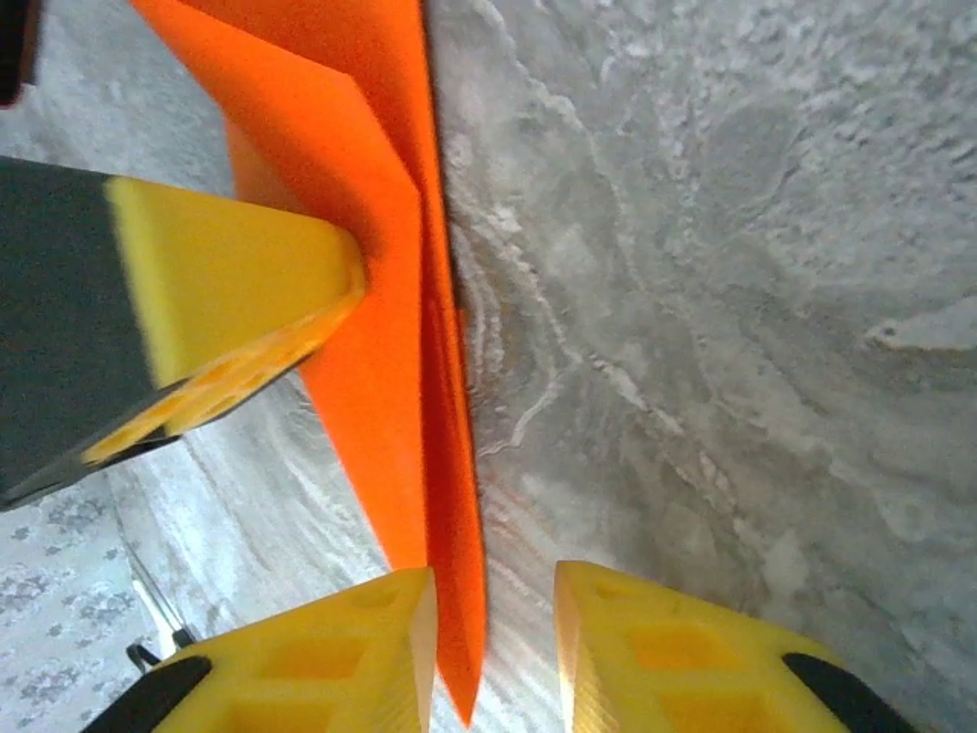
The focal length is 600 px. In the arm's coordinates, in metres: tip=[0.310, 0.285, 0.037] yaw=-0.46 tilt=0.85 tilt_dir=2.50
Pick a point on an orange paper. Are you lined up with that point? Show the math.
Orange paper: at (321, 84)
Spot straight below the gripper: (579, 542)
Error right in the picture: about -0.048 m
Error up in the picture: about 0.079 m
Picture right, in the arm's axes = (cos(yaw), sin(yaw)) = (cos(-0.46), sin(-0.46)) = (0.896, -0.444)
Picture up, in the arm's axes = (-sin(yaw), cos(yaw)) = (0.444, 0.896)
Move = error right * picture right + error up * picture up = -0.048 * (0.896, -0.444) + 0.079 * (0.444, 0.896) = (-0.008, 0.092) m
Target = tip + move = (0.310, 0.285) + (-0.008, 0.092) = (0.302, 0.377) m
Distance to move = sqrt((-0.008)^2 + 0.092^2) = 0.092 m
Lined up (within 0.02 m)? 0.092 >= 0.02, so no
